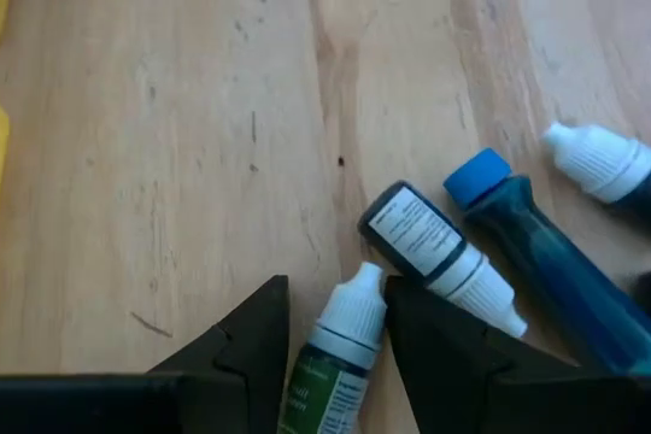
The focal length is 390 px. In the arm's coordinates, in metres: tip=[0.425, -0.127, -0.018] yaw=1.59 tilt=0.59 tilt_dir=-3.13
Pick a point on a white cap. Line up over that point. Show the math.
White cap: pixel (606, 162)
Where the gripper would land: (337, 289)
Gap right in the image ≈ 0.067 m
Gap up in the image ≈ 0.030 m
Image right, in the arm's axes = (cos(yaw), sin(yaw)) = (cos(1.59), sin(1.59)) = (-0.019, 1.000)
Image up, in the arm's axes = (-sin(yaw), cos(yaw)) = (-1.000, -0.019)
Move = gap right × image right + gap up × image up = 0.067 × (-0.019, 1.000) + 0.030 × (-1.000, -0.019) = (-0.031, 0.066) m
Goal = tip + move = (0.425, -0.127) + (-0.031, 0.066) = (0.394, -0.061) m
Distance to move = √((-0.031)² + 0.066²) = 0.073 m
Lined up already (within 0.02 m)? 0.073 ≥ 0.02, so no
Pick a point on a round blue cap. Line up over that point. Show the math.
Round blue cap: pixel (484, 170)
Where the gripper would land: (337, 289)
Gap right in the image ≈ 0.035 m
Gap up in the image ≈ 0.027 m
Image right, in the arm's axes = (cos(yaw), sin(yaw)) = (cos(1.59), sin(1.59)) = (-0.019, 1.000)
Image up, in the arm's axes = (-sin(yaw), cos(yaw)) = (-1.000, -0.019)
Move = gap right × image right + gap up × image up = 0.035 × (-0.019, 1.000) + 0.027 × (-1.000, -0.019) = (-0.028, 0.034) m
Goal = tip + move = (0.425, -0.127) + (-0.028, 0.034) = (0.397, -0.093) m
Distance to move = √((-0.028)² + 0.034²) = 0.044 m
Lined up already (within 0.02 m)? 0.044 ≥ 0.02, so no
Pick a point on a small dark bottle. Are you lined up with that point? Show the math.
Small dark bottle: pixel (631, 175)
Where the gripper would land: (337, 289)
Gap right in the image ≈ 0.072 m
Gap up in the image ≈ 0.027 m
Image right, in the arm's axes = (cos(yaw), sin(yaw)) = (cos(1.59), sin(1.59)) = (-0.019, 1.000)
Image up, in the arm's axes = (-sin(yaw), cos(yaw)) = (-1.000, -0.019)
Move = gap right × image right + gap up × image up = 0.072 × (-0.019, 1.000) + 0.027 × (-1.000, -0.019) = (-0.028, 0.071) m
Goal = tip + move = (0.425, -0.127) + (-0.028, 0.071) = (0.397, -0.056) m
Distance to move = √((-0.028)² + 0.071²) = 0.076 m
Lined up (within 0.02 m)? 0.076 ≥ 0.02, so no
